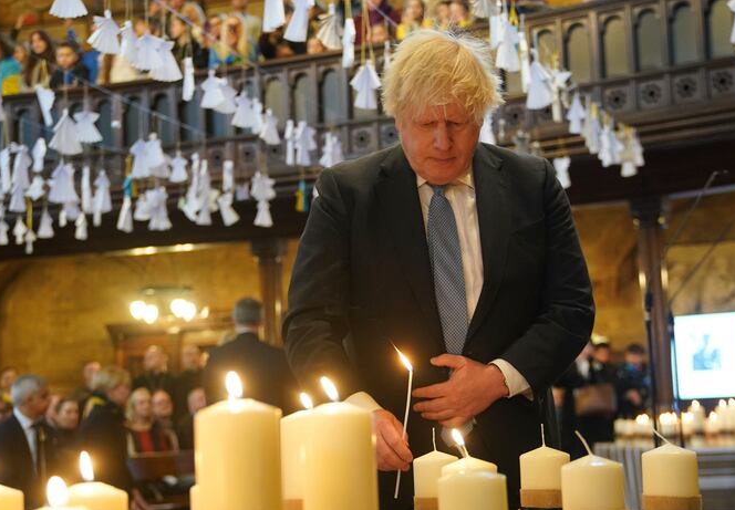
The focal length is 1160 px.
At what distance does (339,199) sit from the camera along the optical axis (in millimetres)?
2534

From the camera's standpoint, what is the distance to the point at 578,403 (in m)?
9.49

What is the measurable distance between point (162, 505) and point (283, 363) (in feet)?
8.17

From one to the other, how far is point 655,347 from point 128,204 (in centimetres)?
558

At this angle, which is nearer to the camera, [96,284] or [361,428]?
[361,428]

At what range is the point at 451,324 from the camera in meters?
2.45

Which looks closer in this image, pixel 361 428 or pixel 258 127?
pixel 361 428

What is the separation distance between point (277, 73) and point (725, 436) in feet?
21.5

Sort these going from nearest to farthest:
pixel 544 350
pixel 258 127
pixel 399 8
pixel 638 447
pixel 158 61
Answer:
pixel 544 350 → pixel 158 61 → pixel 638 447 → pixel 258 127 → pixel 399 8

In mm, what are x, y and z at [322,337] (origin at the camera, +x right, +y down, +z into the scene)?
(-89, 164, 2301)

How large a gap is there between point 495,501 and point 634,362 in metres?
10.1

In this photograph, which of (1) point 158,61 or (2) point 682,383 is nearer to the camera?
(1) point 158,61

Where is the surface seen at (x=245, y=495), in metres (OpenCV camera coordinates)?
(-0.11, 0.21, 1.04)

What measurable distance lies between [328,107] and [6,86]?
4.46 m

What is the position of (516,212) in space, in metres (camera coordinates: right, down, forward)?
(0.32, -0.09, 2.48)

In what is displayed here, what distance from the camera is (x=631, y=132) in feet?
34.3

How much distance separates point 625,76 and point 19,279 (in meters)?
10.9

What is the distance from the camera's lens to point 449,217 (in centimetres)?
250

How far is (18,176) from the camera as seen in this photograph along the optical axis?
1067 cm

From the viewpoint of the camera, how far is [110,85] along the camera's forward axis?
13.9m

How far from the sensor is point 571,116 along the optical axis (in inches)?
370

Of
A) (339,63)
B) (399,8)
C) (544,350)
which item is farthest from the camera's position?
(399,8)

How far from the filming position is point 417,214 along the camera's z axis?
249cm
